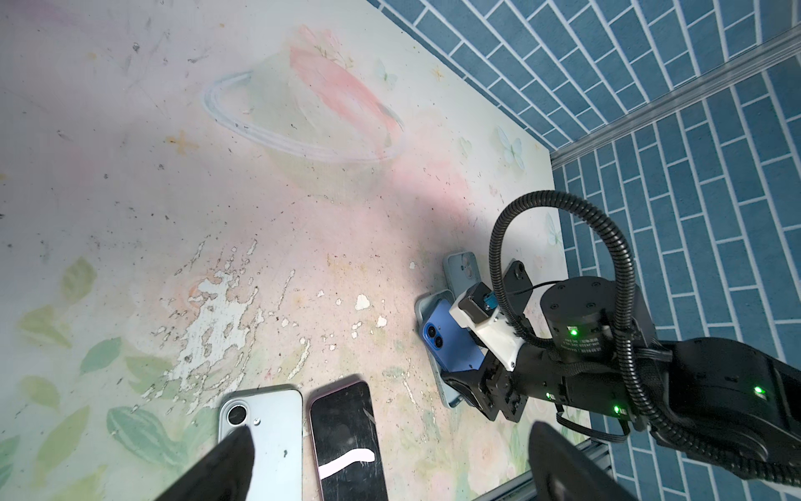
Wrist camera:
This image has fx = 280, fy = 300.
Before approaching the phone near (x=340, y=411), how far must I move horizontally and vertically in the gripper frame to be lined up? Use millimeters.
Aligning the claw with the phone near (x=340, y=411) in the gripper frame takes 48 mm left and 163 mm down.
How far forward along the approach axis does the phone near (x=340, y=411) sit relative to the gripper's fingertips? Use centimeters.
Depth-wise, along the approach, the phone near (x=340, y=411) lies in front of the fingers by 14.1 cm.
